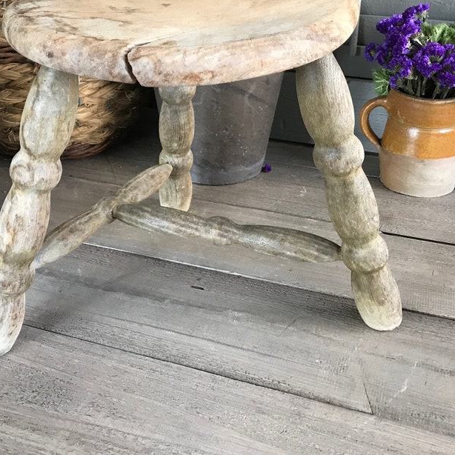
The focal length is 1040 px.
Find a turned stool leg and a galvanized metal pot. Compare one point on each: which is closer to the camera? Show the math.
Turned stool leg: pixel (25, 209), depth ≈ 96.7 cm
Galvanized metal pot: pixel (232, 129), depth ≈ 129.9 cm
Compare the depths: 96.7 < 129.9
Closer to the camera: turned stool leg
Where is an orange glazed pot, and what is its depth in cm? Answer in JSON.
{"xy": [418, 143], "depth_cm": 126.0}
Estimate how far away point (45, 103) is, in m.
0.939
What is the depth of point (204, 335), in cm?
104.5
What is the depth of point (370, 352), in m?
1.016
